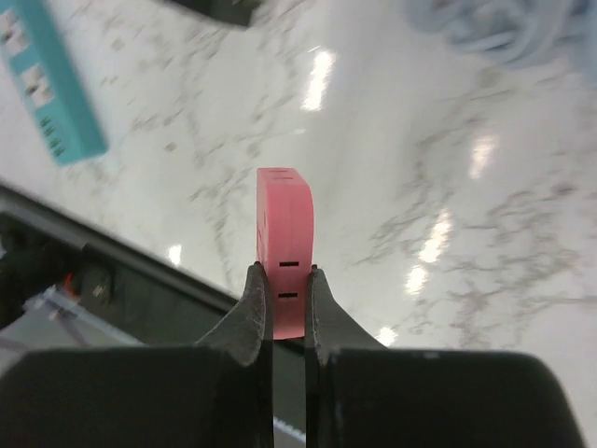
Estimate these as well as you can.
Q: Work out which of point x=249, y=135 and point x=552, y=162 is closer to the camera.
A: Point x=552, y=162 is closer.
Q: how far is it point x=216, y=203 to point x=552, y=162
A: roughly 28.7 cm
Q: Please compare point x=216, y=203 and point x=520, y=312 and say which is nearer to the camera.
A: The closer one is point x=520, y=312.
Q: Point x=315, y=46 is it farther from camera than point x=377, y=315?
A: No
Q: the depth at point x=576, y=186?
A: Roughly 25.5 cm from the viewpoint.
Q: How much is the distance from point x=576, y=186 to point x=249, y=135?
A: I'd say 25.7 cm.
